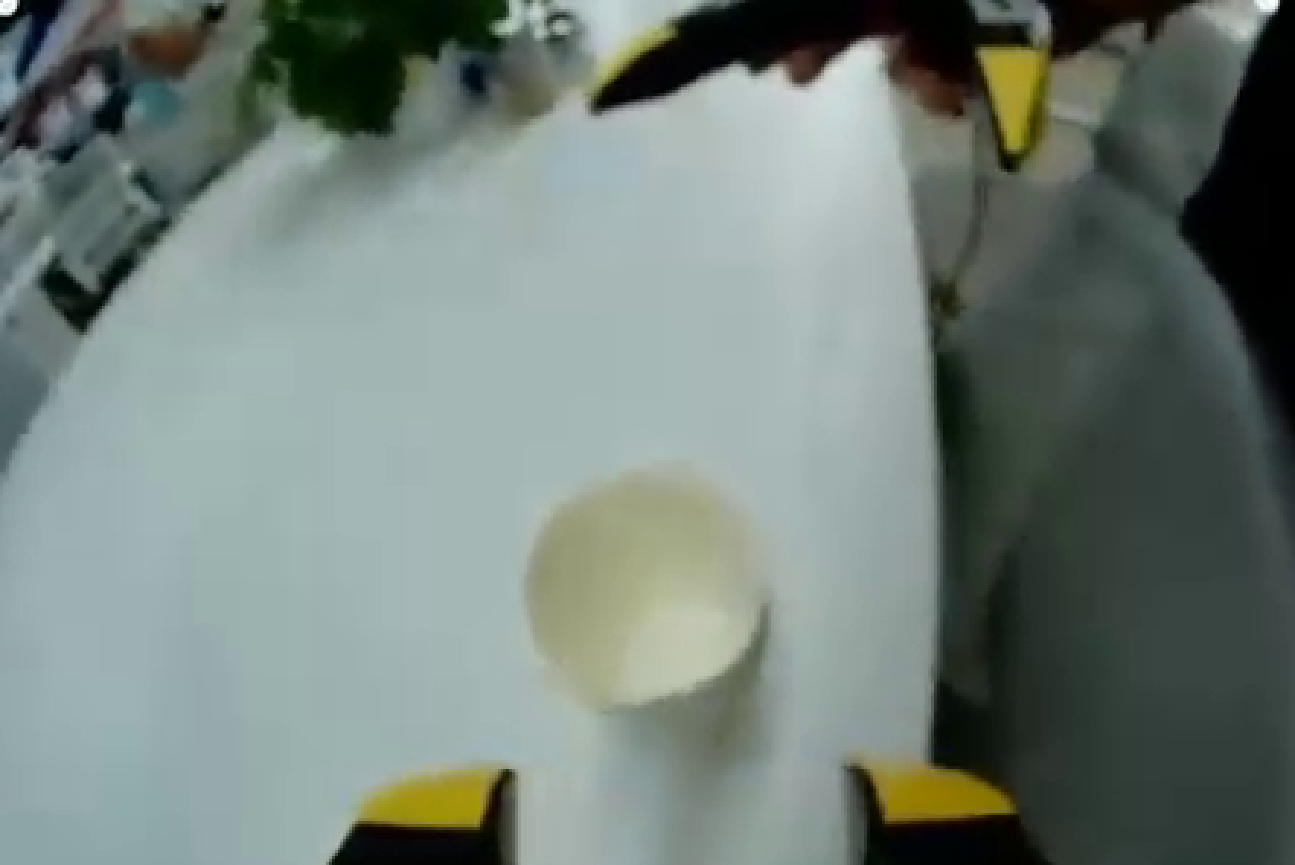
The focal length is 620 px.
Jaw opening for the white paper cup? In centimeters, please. 7.0 cm
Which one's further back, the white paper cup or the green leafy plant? The green leafy plant
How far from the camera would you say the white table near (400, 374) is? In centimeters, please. 41.6 cm
